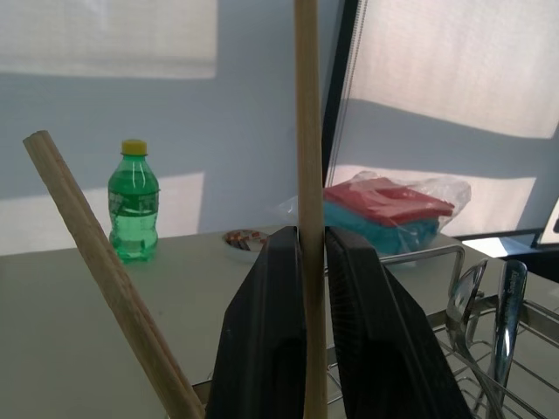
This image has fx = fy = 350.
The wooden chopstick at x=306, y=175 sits 10 centimetres from the camera.
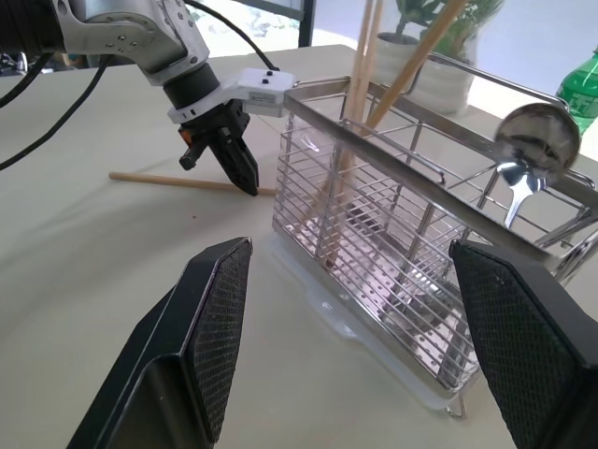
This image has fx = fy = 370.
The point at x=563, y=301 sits 6 centimetres from the camera.
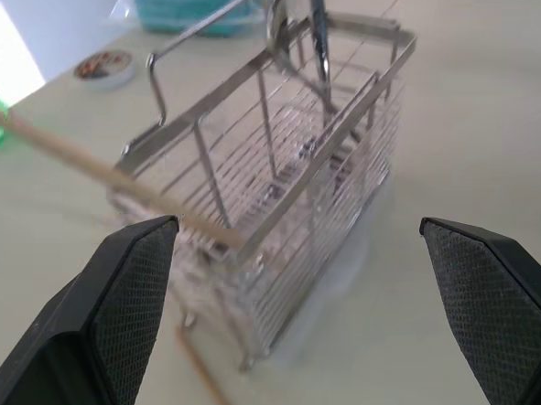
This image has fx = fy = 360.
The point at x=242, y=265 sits 14 centimetres from the camera.
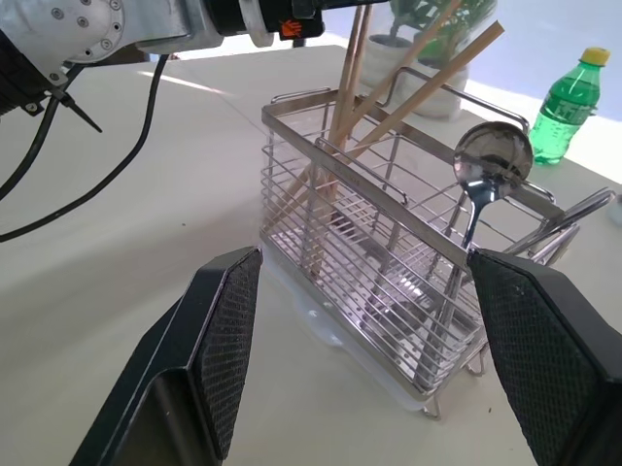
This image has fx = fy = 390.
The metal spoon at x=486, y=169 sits 22 centimetres from the camera.
